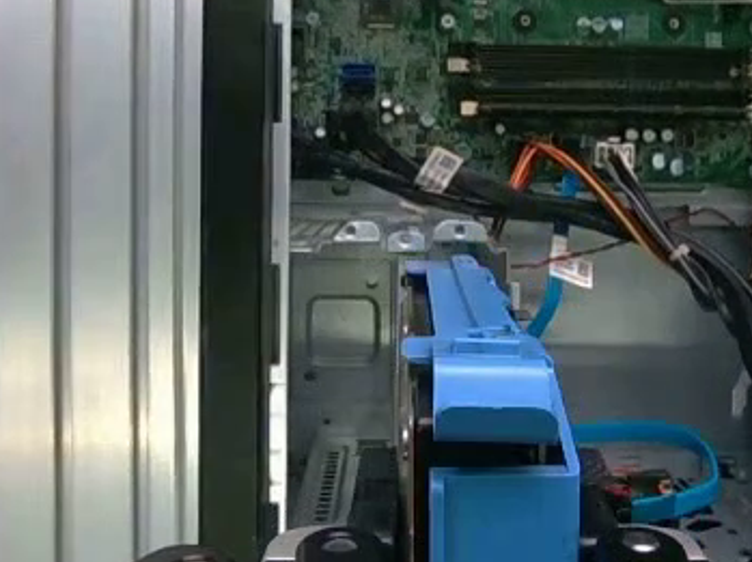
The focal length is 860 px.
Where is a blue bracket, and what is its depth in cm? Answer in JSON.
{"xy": [503, 520], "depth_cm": 12.3}
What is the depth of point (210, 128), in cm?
26.5
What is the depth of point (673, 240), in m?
0.373
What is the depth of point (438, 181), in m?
0.356
